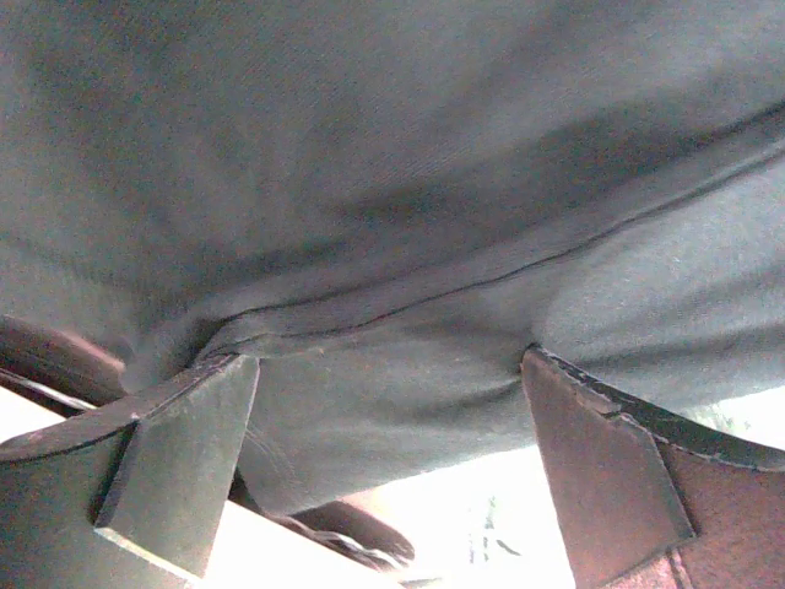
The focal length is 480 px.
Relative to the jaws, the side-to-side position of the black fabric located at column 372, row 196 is 0.4 centimetres to the left.
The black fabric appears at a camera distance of 12.5 centimetres.
